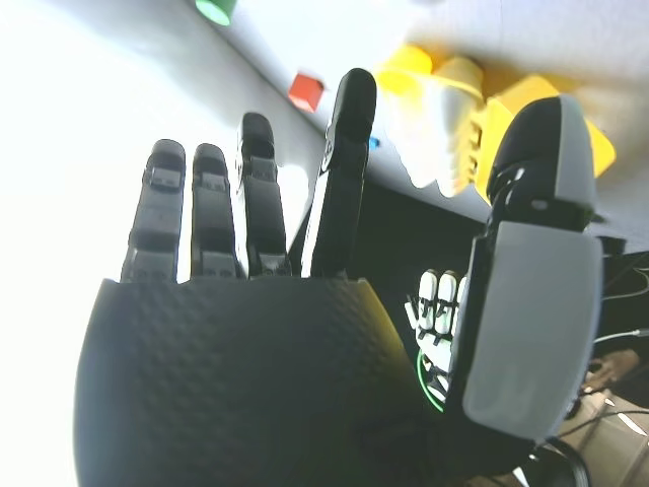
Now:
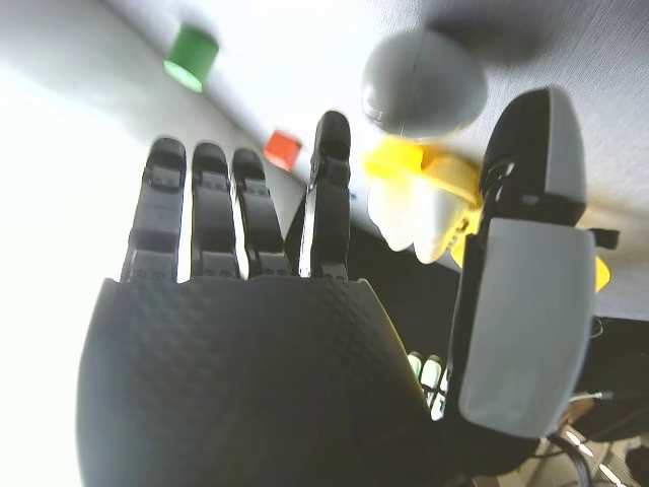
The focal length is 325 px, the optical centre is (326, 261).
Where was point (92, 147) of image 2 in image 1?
[140, 92]
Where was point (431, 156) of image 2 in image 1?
[440, 61]
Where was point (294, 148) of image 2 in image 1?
[317, 90]
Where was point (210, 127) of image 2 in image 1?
[238, 75]
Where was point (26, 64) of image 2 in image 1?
[84, 15]
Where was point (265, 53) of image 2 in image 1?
out of view
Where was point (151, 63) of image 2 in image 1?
[185, 14]
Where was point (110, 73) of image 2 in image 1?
[151, 24]
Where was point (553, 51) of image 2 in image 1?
out of view
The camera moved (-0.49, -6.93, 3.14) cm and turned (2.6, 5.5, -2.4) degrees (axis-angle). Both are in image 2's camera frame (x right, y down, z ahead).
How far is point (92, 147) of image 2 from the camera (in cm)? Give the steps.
In image 1: (140, 92)
Lens distortion: too large to triangulate
Depth ≈ 29.8 cm
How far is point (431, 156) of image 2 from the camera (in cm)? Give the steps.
In image 1: (440, 61)
Lens distortion: too large to triangulate
Depth ≈ 24.4 cm
